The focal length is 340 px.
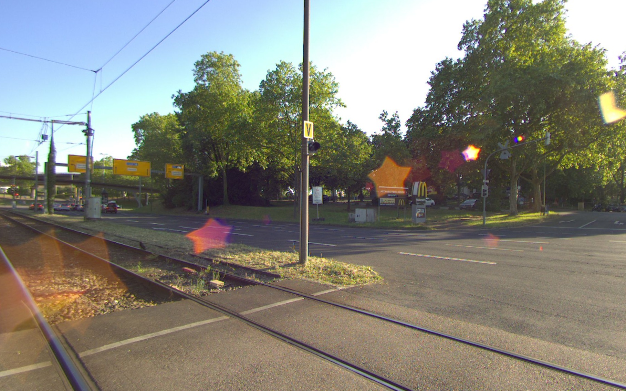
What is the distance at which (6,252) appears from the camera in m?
10.4

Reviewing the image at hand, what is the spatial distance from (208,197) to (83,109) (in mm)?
28056

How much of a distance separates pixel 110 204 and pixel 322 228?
4983 centimetres

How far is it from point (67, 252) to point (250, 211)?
30.9 metres

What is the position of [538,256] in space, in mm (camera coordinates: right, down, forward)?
(6997, 1834, 10421)

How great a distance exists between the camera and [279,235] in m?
16.6

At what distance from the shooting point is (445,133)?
3271 cm

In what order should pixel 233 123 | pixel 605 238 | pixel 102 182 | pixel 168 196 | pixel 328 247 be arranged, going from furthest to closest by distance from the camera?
pixel 102 182, pixel 168 196, pixel 233 123, pixel 605 238, pixel 328 247

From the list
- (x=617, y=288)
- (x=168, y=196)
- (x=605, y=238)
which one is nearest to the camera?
(x=617, y=288)

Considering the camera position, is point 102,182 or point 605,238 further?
point 102,182

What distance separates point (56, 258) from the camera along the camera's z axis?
9.67 metres

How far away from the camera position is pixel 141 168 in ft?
150

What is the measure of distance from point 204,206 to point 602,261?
5027cm

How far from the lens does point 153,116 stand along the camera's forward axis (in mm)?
68649

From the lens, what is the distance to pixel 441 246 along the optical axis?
42.7ft

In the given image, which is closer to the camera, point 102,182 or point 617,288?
point 617,288

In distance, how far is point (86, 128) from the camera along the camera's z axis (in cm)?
2597

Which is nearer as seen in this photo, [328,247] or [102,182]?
[328,247]

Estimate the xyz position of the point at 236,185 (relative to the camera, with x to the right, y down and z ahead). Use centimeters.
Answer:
(-1219, -155, 5414)

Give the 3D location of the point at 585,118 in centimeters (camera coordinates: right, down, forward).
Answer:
(2371, -646, 2921)

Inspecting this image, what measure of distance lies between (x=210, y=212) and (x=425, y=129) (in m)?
29.2

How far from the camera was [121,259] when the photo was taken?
9.87m

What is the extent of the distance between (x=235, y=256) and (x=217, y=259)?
0.49 metres
